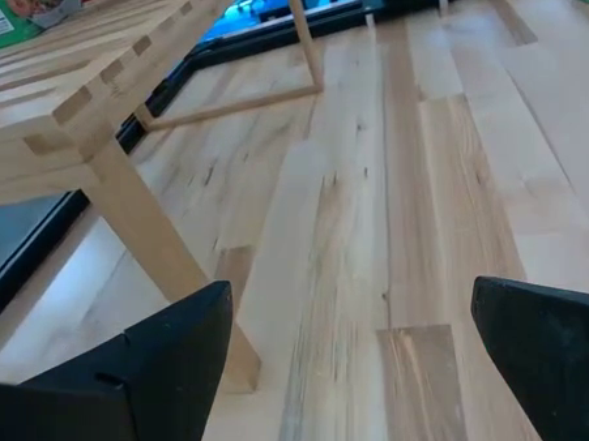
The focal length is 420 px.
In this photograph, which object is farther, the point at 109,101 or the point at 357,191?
the point at 357,191

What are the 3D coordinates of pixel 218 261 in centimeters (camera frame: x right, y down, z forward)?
(-5.8, 3.2, 32.8)

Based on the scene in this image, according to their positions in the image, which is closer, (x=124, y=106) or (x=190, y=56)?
(x=124, y=106)

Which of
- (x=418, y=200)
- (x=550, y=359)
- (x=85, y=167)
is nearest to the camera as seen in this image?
(x=550, y=359)

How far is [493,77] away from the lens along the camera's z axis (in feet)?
1.35

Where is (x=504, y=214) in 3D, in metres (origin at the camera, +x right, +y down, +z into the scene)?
(0.138, -0.004, 0.270)

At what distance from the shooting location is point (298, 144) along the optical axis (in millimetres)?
437

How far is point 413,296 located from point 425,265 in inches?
1.01

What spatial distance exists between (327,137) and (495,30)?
0.26m

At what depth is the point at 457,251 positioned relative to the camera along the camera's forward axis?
25.8 centimetres

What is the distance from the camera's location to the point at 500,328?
9.0 centimetres

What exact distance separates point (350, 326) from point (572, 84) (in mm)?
305

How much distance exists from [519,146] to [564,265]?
0.411ft

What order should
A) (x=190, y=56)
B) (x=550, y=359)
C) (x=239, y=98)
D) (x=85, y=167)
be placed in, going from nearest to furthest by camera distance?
(x=550, y=359)
(x=85, y=167)
(x=239, y=98)
(x=190, y=56)

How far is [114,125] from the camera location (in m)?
0.16

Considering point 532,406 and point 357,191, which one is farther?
point 357,191

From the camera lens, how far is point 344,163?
38.1cm

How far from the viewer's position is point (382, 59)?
537 millimetres

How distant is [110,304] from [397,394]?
226 millimetres

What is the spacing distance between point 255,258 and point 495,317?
235 mm

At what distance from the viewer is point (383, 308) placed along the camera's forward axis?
24.1 cm

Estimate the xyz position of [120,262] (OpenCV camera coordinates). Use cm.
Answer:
(-14.7, 3.6, 36.3)

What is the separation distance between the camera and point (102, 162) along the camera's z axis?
152mm
